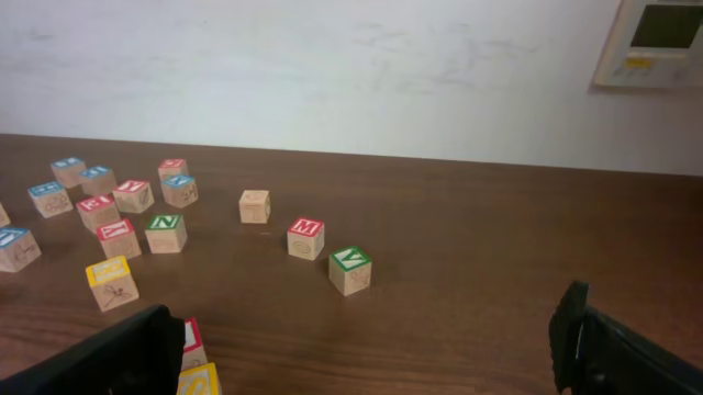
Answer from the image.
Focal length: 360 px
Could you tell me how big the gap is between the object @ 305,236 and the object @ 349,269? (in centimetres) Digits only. 3
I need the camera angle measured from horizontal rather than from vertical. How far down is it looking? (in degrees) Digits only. 30
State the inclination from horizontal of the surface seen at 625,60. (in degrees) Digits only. 89
